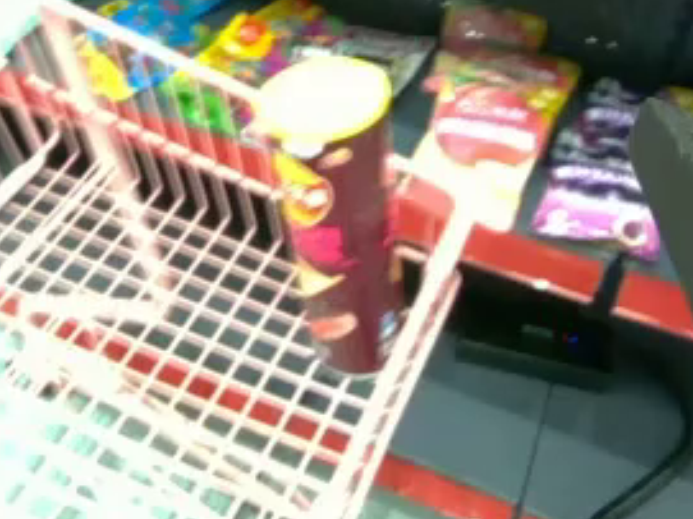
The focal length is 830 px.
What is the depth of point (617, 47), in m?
0.937
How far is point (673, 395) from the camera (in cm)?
109.1
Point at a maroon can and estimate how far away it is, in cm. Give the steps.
Location: (328, 98)
Opposite edges: (285, 218), (390, 212)
Span in the image = √((390 - 285)² + (218 - 212)²) = 105 px
Real span ≈ 5.9 cm
Distance from the camera = focal length · real span / span in the image = 830 · 5.9 / 105 = 46.6 cm
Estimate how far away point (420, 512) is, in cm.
109.7
